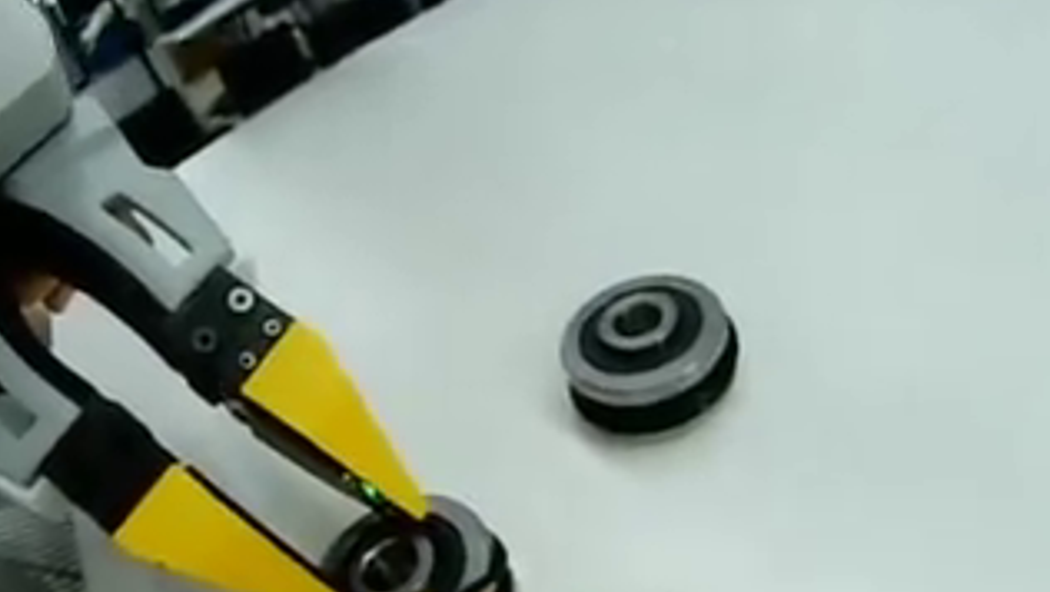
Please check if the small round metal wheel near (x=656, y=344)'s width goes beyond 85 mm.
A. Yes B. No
B. No
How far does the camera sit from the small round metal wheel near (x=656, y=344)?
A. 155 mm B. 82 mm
A. 155 mm
